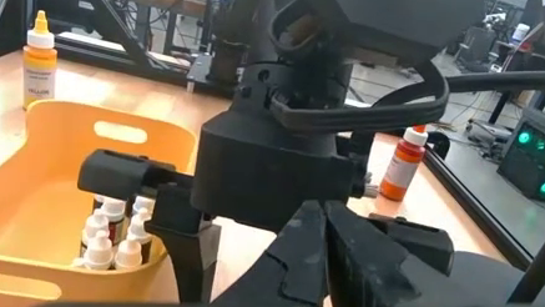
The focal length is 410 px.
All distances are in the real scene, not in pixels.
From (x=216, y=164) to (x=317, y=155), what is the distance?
4.0 cm

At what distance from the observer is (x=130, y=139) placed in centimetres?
38.2

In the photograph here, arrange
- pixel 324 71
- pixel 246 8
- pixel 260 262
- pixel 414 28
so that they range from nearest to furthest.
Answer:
pixel 260 262, pixel 414 28, pixel 324 71, pixel 246 8

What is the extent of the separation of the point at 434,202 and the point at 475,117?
3409mm

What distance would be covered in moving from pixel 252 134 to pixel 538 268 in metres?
0.30

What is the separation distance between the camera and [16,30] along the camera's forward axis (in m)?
0.68

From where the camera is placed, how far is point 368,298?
6.9 cm

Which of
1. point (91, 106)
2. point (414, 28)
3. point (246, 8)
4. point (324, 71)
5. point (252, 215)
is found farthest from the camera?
point (246, 8)

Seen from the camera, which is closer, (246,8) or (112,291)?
(112,291)

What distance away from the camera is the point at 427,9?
5.22 inches

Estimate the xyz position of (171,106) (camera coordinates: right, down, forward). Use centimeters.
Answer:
(-15.7, -7.3, 63.1)

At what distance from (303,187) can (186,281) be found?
0.320ft

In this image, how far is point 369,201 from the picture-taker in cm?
51.2

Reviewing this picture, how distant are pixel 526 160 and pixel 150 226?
126.43 inches

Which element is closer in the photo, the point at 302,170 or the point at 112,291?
the point at 302,170

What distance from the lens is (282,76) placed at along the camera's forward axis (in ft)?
0.61

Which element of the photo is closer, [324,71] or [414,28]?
[414,28]

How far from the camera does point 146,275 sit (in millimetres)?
212

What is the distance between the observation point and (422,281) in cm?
6.3

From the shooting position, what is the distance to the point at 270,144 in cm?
15.0

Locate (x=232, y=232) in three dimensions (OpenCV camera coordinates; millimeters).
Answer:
(-38, 76, 384)

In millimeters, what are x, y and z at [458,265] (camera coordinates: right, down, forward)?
(179, 107, 383)

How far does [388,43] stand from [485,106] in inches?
154.14
